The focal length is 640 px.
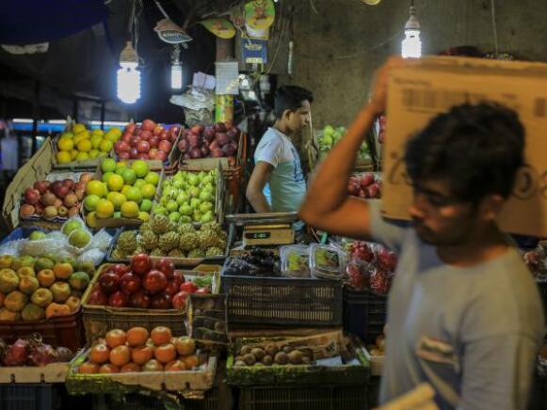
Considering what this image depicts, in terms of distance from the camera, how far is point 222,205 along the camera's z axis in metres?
6.67

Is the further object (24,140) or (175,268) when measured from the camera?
(24,140)

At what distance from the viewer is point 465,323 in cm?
160

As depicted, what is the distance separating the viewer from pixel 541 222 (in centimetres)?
189

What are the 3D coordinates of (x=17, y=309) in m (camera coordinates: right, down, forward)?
(-1.80, 0.74, 4.48)

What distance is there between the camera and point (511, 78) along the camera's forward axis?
1888 mm

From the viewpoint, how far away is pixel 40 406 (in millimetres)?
4103

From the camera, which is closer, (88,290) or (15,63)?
(88,290)

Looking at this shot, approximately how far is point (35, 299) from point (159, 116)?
862 cm

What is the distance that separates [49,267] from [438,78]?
3691 millimetres

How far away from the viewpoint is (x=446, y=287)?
1.69 m

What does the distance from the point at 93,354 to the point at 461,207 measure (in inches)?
121

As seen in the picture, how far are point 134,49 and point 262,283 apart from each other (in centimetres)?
463

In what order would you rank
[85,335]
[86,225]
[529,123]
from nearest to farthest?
[529,123]
[85,335]
[86,225]

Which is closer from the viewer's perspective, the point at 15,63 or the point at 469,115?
the point at 469,115

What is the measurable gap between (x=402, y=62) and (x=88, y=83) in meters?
10.3

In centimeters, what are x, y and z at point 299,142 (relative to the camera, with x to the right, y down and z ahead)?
(36, -85, 862)

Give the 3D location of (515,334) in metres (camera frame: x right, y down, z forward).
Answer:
(0.59, 0.31, 1.54)

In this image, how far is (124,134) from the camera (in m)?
7.85

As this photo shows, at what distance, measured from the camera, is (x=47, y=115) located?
61.4 feet

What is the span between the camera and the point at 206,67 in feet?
37.5

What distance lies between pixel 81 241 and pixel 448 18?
5.91 meters

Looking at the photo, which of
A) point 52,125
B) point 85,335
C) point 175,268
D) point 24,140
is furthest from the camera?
point 52,125
